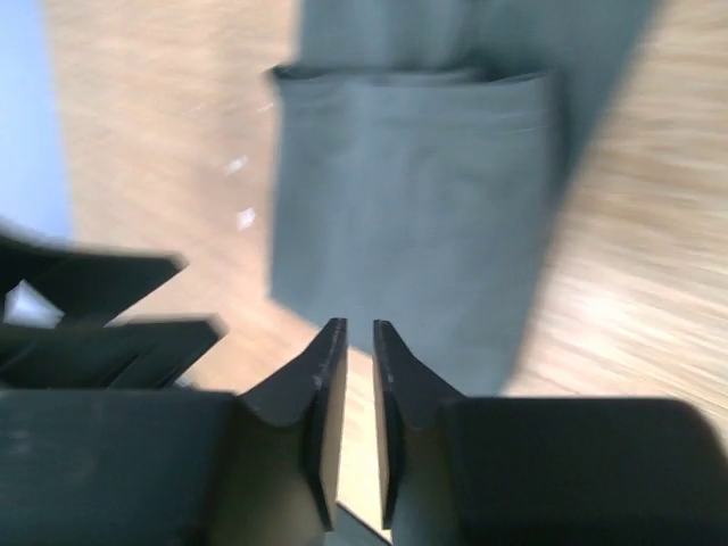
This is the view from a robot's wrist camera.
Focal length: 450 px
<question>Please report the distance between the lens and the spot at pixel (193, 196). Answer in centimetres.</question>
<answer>That's 38.5 cm.</answer>
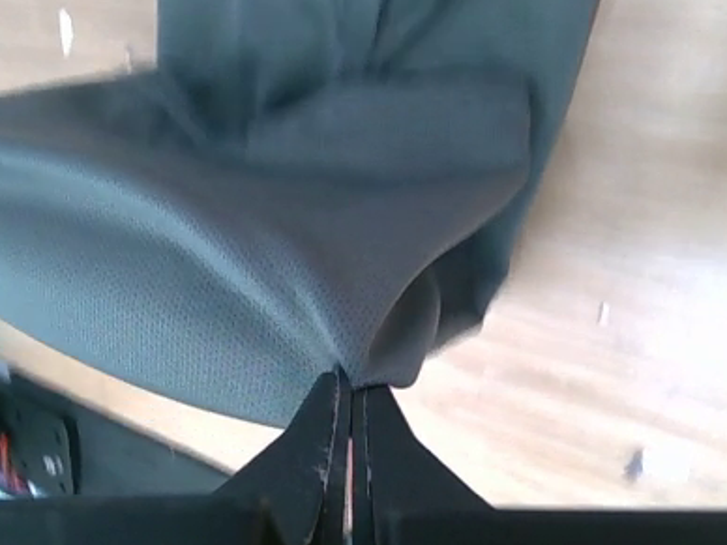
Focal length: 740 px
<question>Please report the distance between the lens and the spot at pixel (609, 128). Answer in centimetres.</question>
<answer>That's 24.7 cm.</answer>
